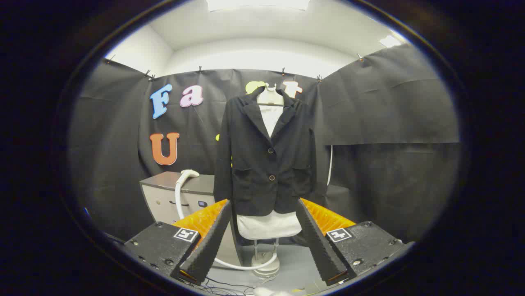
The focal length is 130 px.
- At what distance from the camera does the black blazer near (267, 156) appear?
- About 21.1 inches.
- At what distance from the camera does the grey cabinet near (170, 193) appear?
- About 18.5 inches.
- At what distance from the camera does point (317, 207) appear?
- About 4.8 inches.
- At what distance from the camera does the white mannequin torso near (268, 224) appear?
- About 20.5 inches.
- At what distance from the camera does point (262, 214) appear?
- About 19.7 inches.
